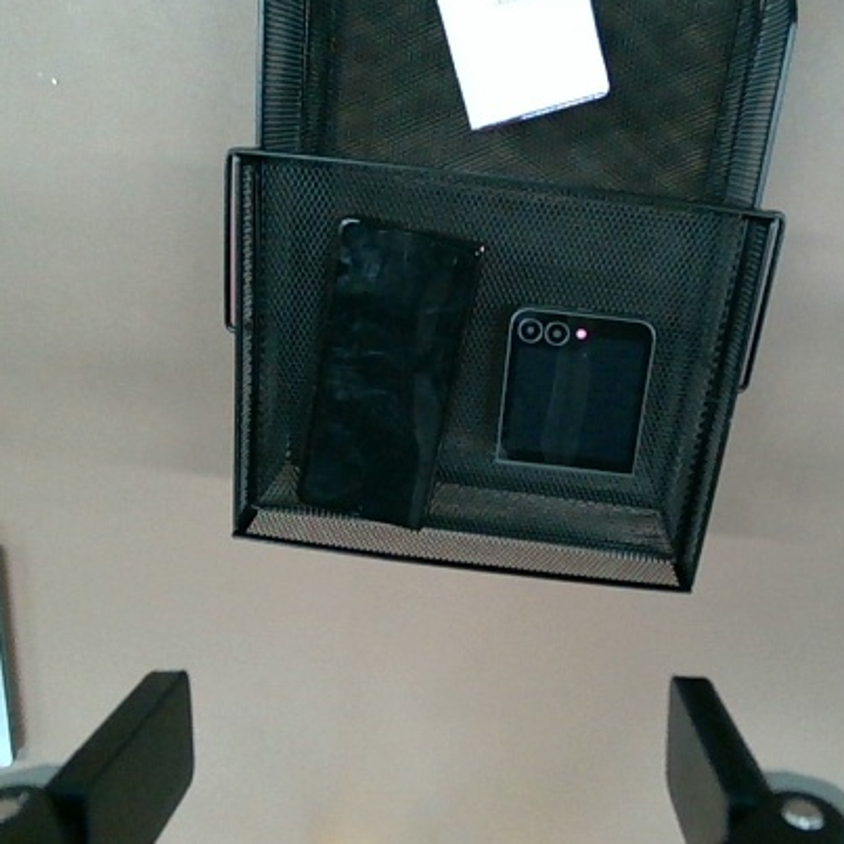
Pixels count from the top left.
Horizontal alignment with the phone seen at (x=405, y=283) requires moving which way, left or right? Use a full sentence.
The lateral correction needed for the phone seen at (x=405, y=283) is to the left.
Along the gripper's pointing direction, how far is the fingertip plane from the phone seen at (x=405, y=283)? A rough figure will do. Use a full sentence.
In the pointing direction, the distance still to close between the jaws and the phone seen at (x=405, y=283) is 0.25 metres.
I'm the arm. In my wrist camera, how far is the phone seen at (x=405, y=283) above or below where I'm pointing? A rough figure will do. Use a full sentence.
In the wrist camera image, the vertical offset of the phone seen at (x=405, y=283) from the gripper's pointing line is 0.09 metres up.
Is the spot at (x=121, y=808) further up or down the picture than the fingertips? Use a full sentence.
The spot at (x=121, y=808) is further down in the picture.
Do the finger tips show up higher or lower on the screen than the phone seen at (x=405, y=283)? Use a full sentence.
The finger tips are lower in the 2D image.
